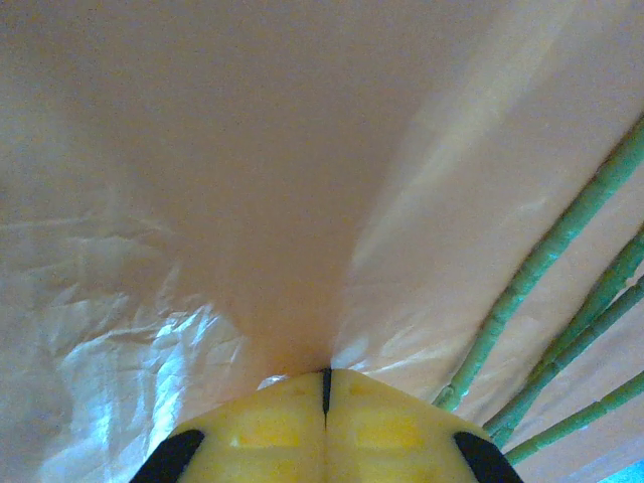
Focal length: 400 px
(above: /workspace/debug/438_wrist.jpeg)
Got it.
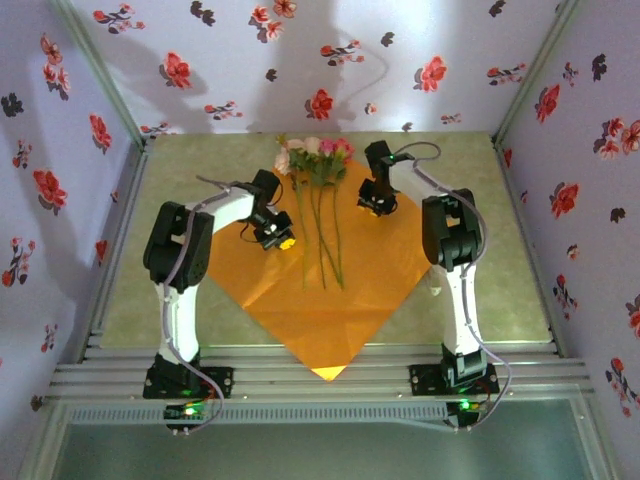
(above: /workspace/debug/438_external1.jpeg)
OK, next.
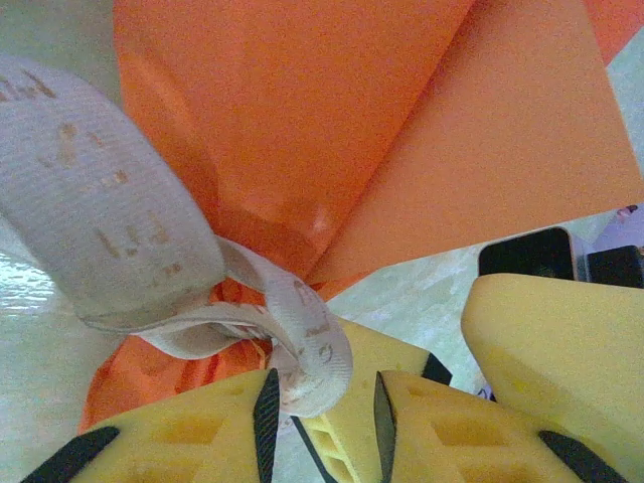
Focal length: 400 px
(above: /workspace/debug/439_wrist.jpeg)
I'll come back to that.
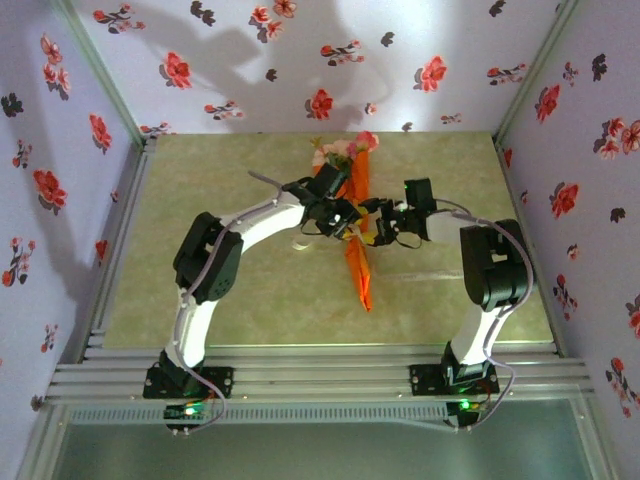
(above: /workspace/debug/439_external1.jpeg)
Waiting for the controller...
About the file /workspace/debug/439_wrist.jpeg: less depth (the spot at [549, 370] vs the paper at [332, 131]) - the spot at [549, 370]
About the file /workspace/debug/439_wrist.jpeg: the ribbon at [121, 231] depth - 6.0 centimetres
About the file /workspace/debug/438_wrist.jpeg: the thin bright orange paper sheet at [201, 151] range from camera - 4.8 centimetres
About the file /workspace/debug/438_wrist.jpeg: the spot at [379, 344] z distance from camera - 9.1 centimetres
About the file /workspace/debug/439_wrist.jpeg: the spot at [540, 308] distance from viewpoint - 7.0 centimetres
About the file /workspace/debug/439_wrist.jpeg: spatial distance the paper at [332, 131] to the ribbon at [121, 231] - 4.6 centimetres
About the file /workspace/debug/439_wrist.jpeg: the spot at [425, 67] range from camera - 7.9 centimetres
